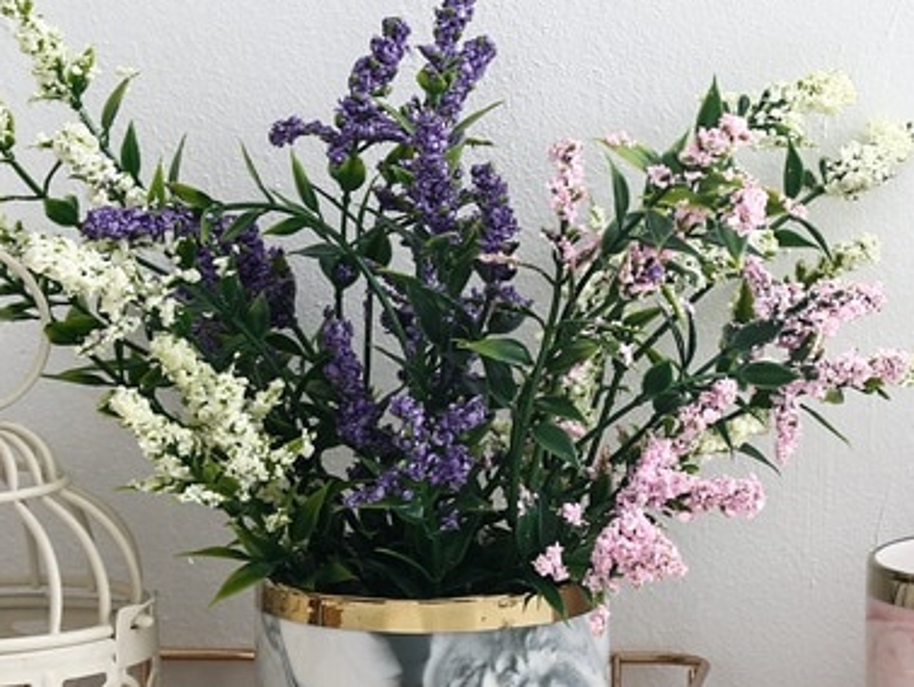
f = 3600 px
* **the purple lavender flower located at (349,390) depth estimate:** 1.022 m
